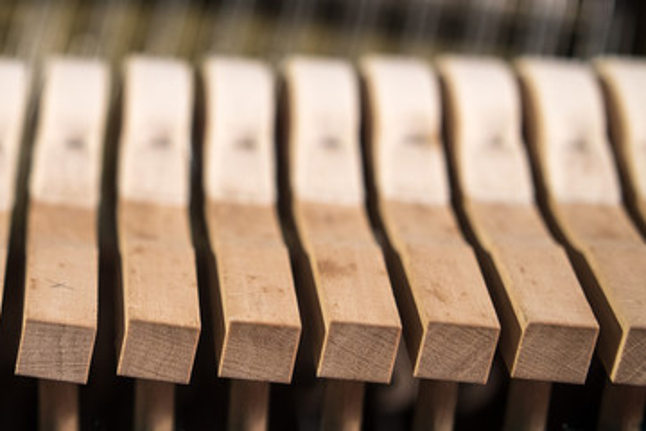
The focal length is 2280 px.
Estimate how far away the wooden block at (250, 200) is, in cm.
33.8
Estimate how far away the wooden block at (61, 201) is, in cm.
33.9
